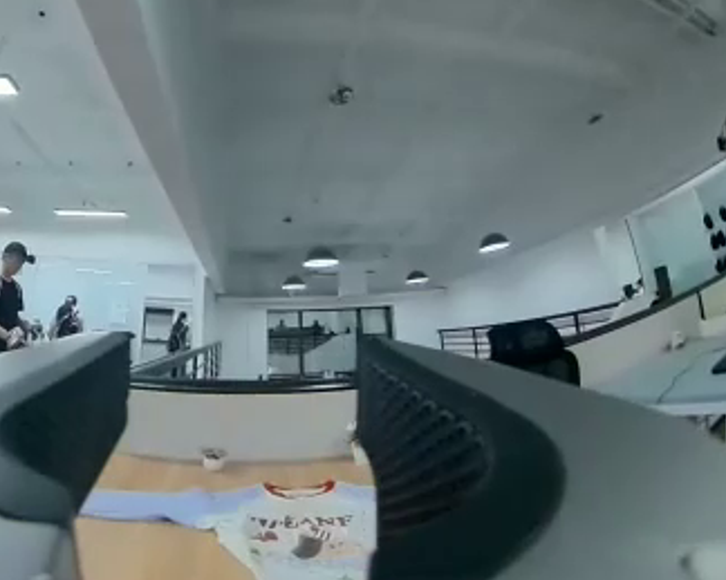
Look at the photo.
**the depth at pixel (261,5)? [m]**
1.50 m.

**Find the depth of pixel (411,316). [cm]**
532 cm.

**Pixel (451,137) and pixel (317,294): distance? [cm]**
277 cm.

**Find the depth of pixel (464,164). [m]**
3.84 m.

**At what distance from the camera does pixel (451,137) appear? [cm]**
330 cm.

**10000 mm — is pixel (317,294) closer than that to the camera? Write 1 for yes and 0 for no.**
1

